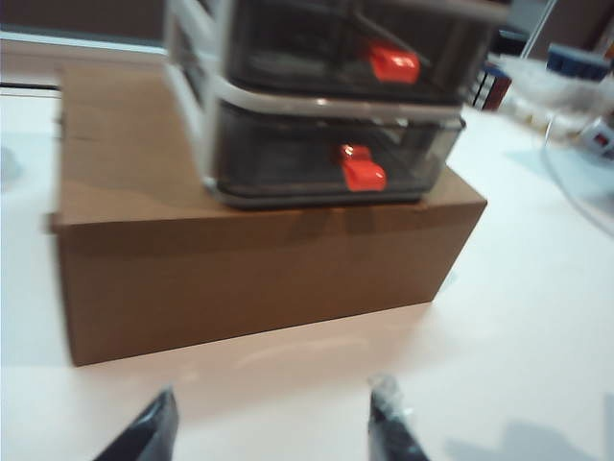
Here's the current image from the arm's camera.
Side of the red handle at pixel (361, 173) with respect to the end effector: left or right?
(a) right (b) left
a
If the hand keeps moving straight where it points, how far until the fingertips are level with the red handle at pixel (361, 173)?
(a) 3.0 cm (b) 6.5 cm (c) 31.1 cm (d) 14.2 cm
d
